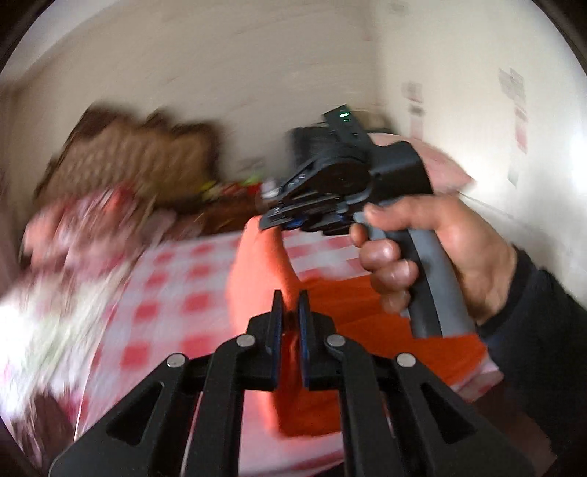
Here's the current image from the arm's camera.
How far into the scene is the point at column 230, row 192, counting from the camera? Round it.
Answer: Approximately 141 centimeters.
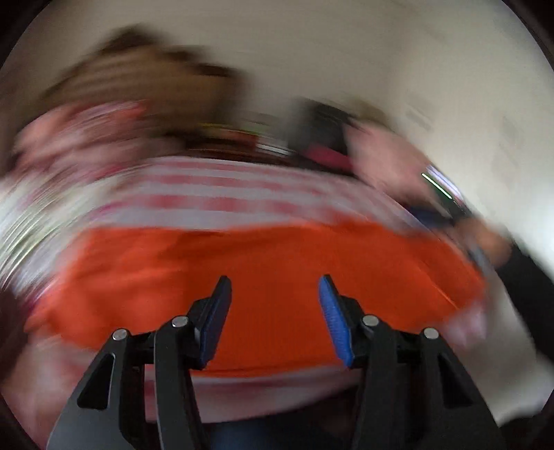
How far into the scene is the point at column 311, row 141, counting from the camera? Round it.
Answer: Approximately 133 centimeters.
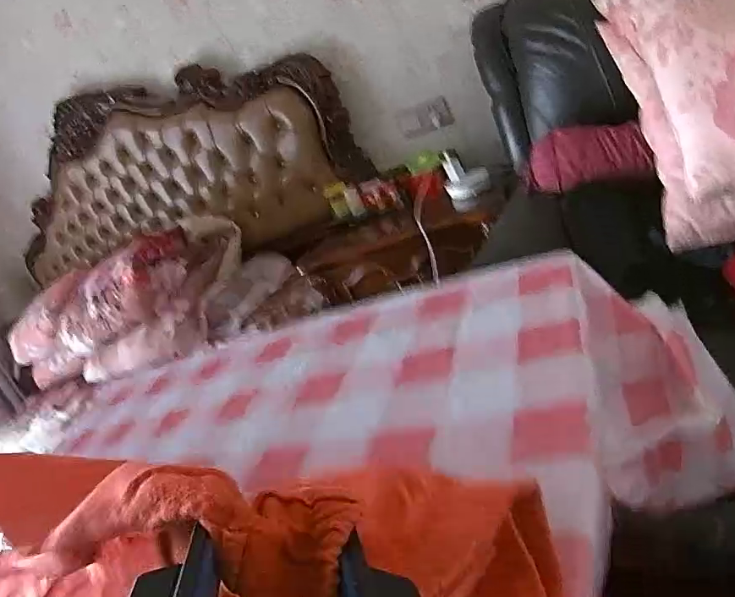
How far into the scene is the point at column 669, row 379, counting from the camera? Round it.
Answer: Approximately 52 centimeters.
